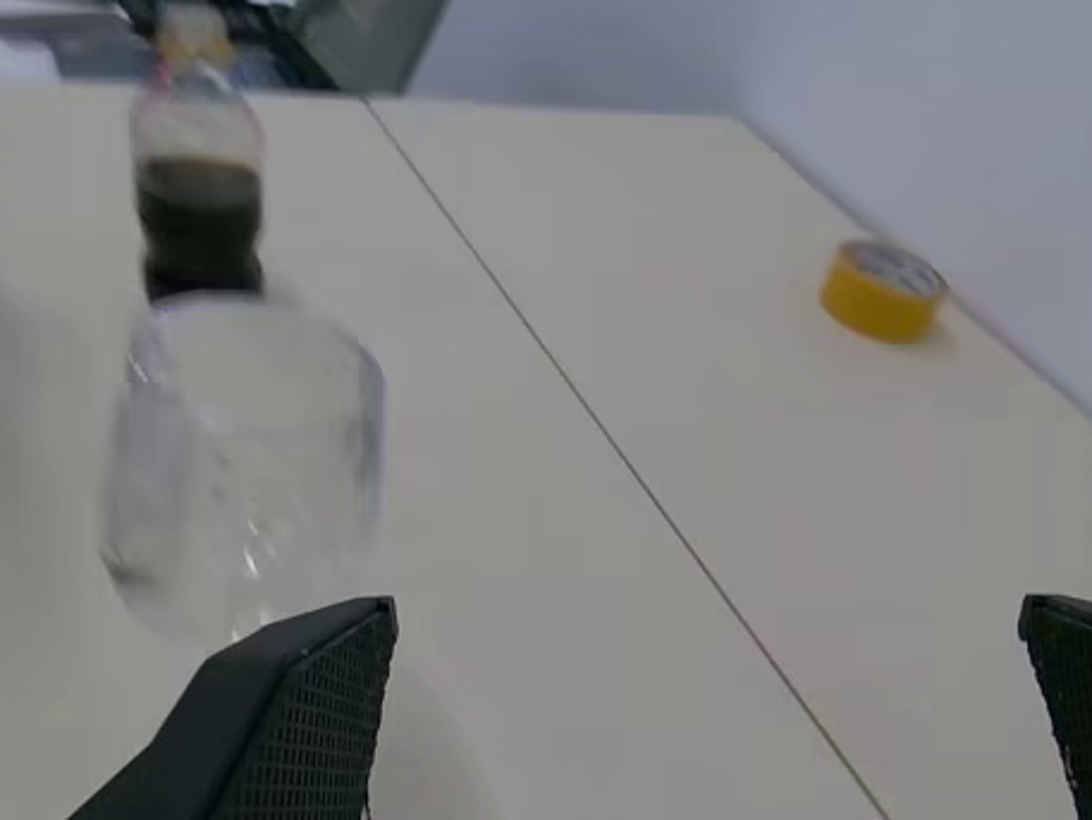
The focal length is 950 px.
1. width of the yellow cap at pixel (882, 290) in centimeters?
~7.5 cm
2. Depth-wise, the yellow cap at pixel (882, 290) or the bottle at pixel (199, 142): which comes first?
the bottle
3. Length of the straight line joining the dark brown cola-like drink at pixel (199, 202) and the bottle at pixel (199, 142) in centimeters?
~2.6 cm
